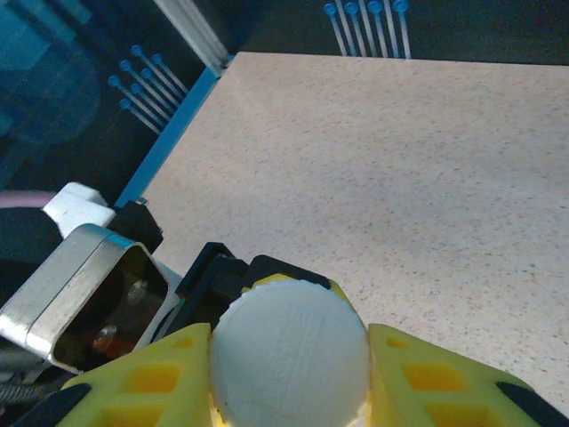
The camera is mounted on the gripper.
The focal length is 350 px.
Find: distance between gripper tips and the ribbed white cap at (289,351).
1.2 centimeters
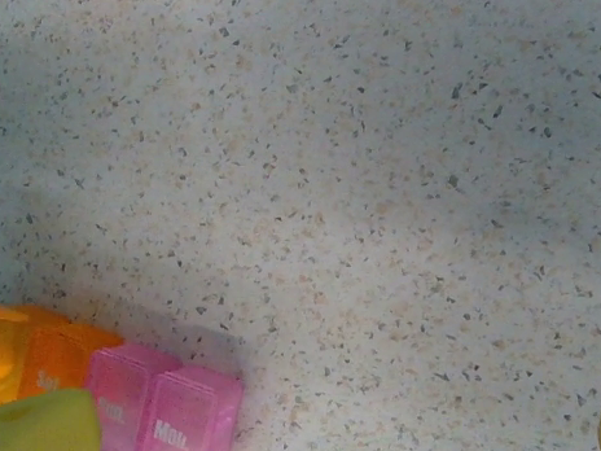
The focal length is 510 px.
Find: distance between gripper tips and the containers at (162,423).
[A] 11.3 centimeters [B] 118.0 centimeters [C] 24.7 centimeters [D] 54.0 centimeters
[A]
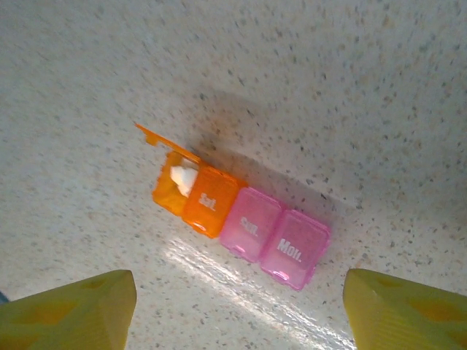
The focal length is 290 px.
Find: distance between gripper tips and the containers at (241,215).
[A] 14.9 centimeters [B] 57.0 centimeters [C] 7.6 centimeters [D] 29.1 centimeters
[C]
